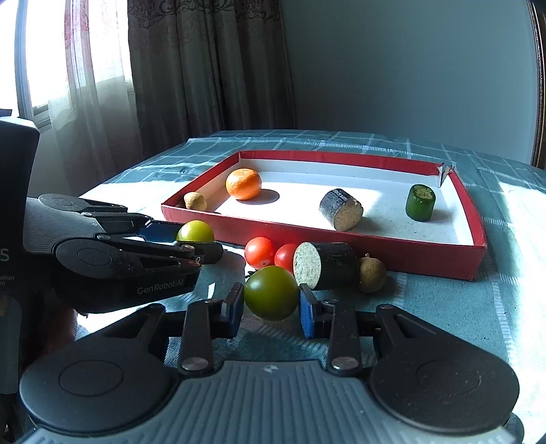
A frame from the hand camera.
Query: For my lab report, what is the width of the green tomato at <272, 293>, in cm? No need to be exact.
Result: I'd put it at 3 cm.
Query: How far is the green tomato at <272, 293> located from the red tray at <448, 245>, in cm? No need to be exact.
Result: approx 13 cm
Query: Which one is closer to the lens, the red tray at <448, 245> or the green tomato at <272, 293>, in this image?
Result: It's the green tomato.
